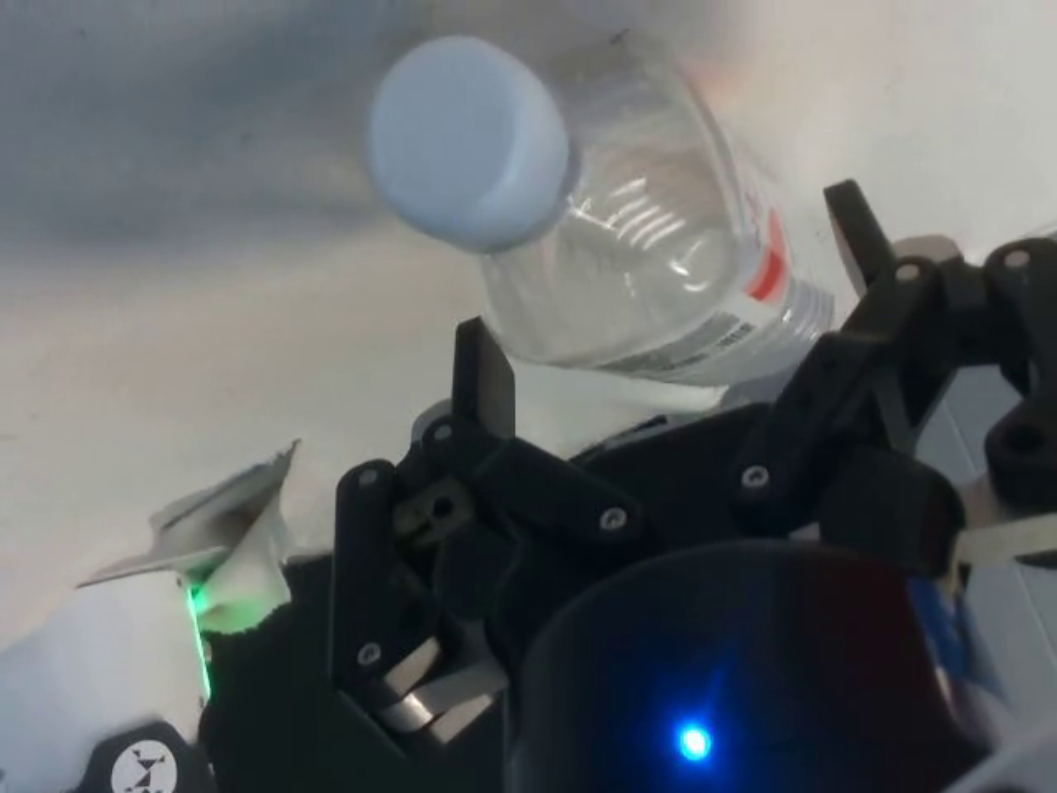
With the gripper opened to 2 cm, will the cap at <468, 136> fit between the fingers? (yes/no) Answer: no
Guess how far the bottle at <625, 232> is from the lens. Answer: 19.4 cm
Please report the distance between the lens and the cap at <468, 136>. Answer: 16.0 cm
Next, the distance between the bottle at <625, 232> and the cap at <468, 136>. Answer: 4.5 cm
